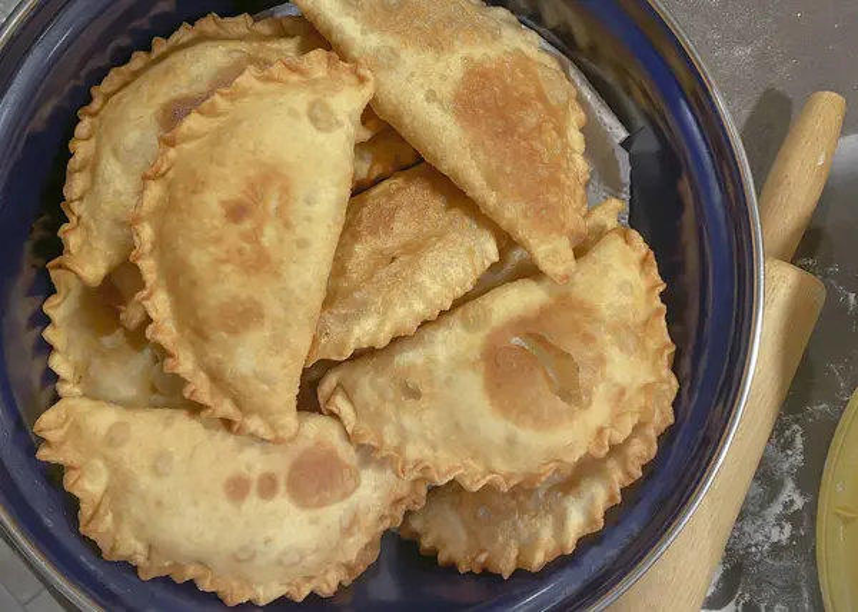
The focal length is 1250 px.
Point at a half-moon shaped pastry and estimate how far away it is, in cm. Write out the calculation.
Location: (223, 498)
Opposite edges: (37, 455), (398, 524)
Apparent span = sqrt((398 - 37)**2 + (524 - 455)**2) = 368 px
True span ~ 13.3 cm
Depth = focal length * true span / apparent span = 1250 * 13.3 / 368 = 45.2 cm
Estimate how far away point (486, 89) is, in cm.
45.6
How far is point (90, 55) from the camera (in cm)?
45.3
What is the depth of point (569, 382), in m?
0.455
